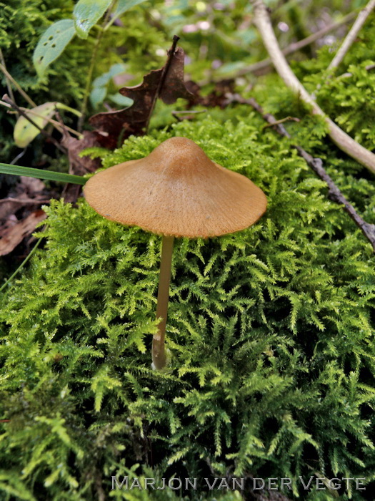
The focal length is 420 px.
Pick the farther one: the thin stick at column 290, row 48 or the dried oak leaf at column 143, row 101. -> The thin stick.
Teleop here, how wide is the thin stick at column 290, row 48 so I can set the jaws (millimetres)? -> 4 millimetres.
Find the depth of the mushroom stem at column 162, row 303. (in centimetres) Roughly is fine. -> 10 centimetres.
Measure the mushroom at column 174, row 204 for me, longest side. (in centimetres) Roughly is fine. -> 4 centimetres.
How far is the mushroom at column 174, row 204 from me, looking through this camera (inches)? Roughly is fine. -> 3 inches.
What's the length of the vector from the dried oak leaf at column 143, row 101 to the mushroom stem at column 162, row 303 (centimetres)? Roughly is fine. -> 7 centimetres.
